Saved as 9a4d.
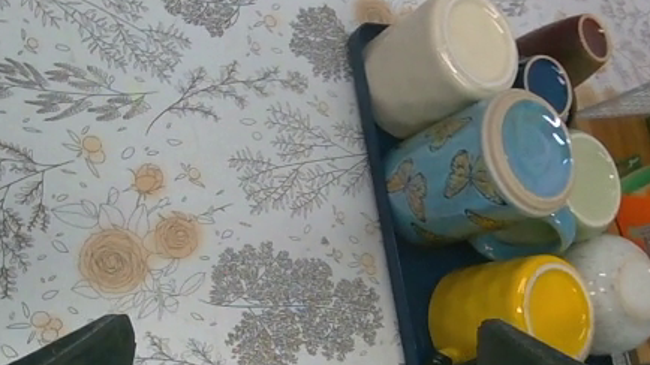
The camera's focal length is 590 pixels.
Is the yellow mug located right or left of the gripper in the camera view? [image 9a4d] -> right
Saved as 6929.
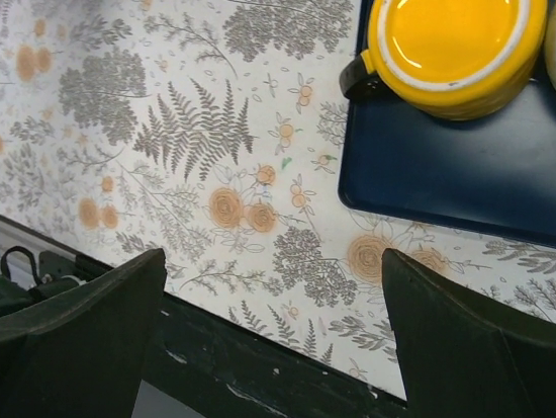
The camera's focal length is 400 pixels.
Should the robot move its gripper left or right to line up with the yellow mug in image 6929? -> right
